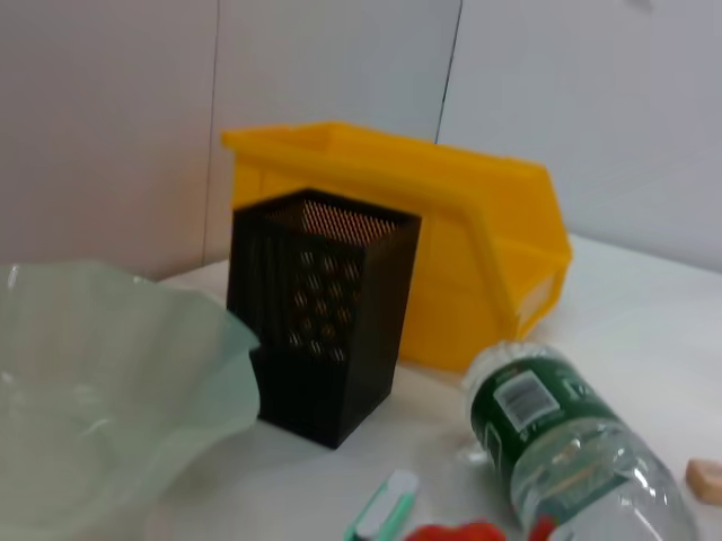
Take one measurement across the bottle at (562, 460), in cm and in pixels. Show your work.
Real size ~ 5.7 cm
Edges: (506, 493), (627, 424)
Apparent size = sqrt((627 - 506)**2 + (493 - 424)**2) = 139 px
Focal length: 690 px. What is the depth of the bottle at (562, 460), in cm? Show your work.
Depth = focal length * real size / apparent size = 690 * 5.7 / 139 = 28.3 cm
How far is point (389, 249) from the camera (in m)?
0.330
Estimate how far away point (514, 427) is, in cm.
29.7
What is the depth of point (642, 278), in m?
0.677
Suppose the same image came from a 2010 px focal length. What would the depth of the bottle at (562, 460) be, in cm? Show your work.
Depth = focal length * real size / apparent size = 2010 * 5.7 / 139 = 82.4 cm
